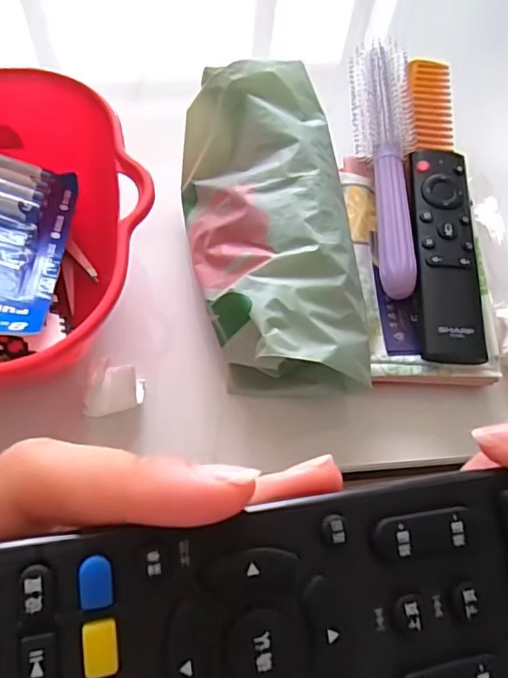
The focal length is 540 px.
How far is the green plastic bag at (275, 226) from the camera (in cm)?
34.6
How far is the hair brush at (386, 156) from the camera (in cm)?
38.1
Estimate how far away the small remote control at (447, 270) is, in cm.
35.8
